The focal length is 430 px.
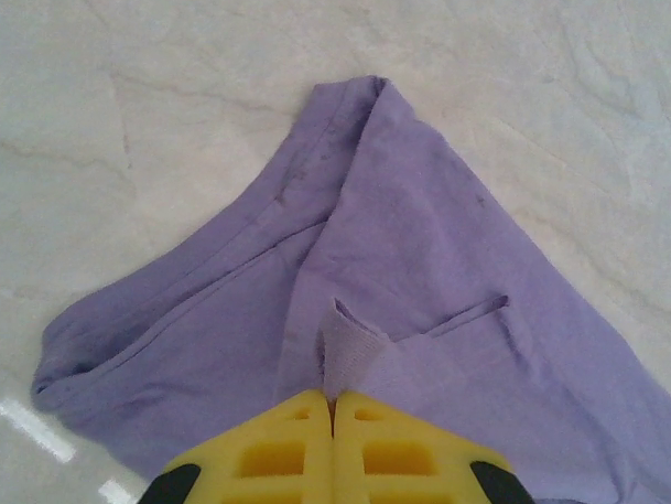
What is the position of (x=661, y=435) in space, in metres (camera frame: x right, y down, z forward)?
(0.216, 0.121, 0.286)

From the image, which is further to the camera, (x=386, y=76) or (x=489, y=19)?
(x=489, y=19)

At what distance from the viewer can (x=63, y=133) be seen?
20.3cm

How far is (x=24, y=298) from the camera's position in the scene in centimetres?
19.2

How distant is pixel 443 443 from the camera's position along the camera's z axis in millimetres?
69

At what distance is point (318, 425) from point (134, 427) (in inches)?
6.46

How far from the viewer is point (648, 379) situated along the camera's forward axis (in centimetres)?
28.7

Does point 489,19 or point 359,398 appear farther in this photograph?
point 489,19

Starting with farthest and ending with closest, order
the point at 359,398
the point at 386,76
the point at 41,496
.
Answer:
the point at 386,76
the point at 41,496
the point at 359,398

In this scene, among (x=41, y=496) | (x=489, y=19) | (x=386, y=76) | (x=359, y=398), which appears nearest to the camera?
(x=359, y=398)

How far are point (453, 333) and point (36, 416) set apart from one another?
0.211m

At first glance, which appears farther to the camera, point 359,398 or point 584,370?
point 584,370

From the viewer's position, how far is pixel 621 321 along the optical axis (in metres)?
0.295

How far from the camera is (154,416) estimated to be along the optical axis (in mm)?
203

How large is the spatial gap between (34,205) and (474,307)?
0.764 ft

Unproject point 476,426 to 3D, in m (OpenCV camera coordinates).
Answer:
(0.081, 0.100, 0.248)

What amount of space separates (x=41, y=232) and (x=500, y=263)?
9.55 inches

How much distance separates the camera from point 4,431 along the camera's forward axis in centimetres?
18.6

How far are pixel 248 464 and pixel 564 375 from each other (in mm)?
254

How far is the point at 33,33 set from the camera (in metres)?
0.202

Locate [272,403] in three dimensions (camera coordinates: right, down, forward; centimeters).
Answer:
(-3.2, 7.7, 22.0)

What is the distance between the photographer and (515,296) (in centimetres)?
26.0

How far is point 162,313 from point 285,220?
0.078 metres
